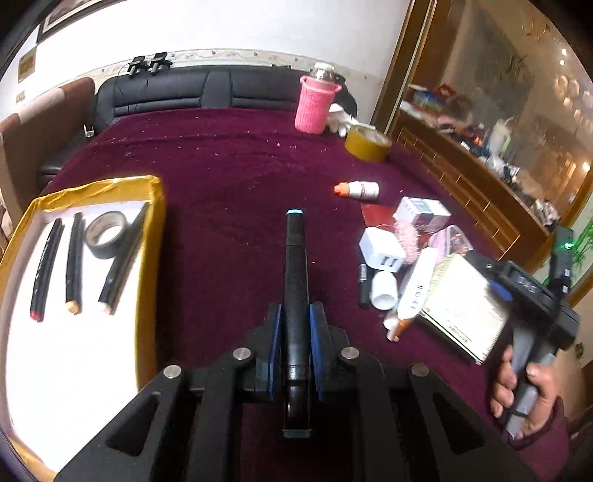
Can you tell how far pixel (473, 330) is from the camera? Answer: 16 cm
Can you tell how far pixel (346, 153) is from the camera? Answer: 48 cm
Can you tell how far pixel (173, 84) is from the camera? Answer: 96 cm
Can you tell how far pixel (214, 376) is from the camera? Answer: 7 cm
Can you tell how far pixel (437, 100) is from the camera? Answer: 91 cm
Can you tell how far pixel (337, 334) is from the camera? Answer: 9 cm
